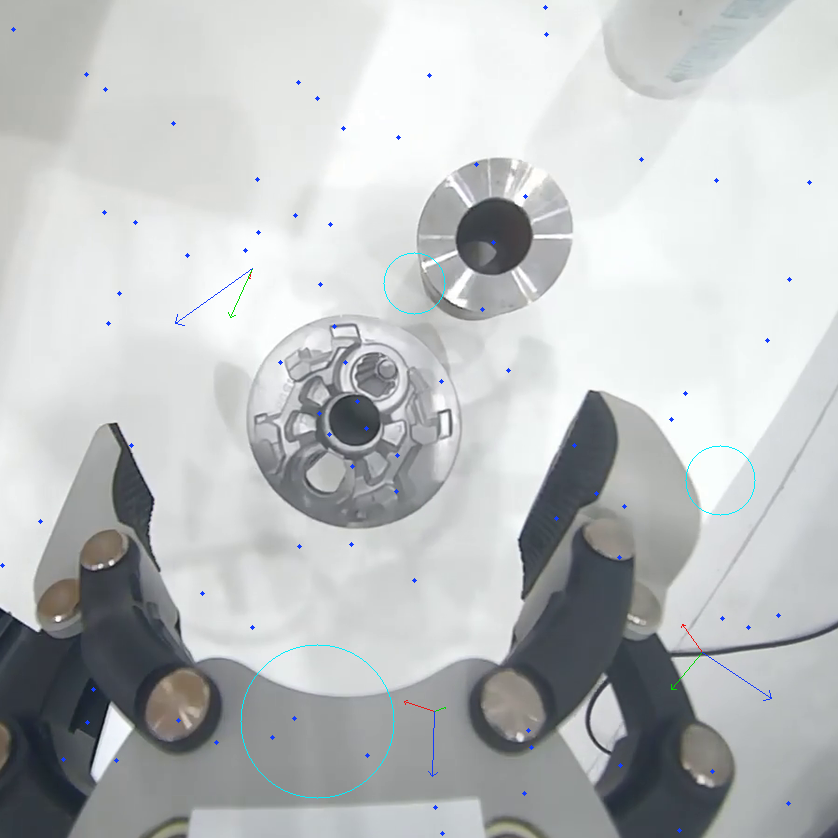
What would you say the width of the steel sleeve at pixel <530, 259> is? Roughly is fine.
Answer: About 0.04 m, judging by the image.
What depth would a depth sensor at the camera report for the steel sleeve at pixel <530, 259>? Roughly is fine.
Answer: It's about 0.11 m away.
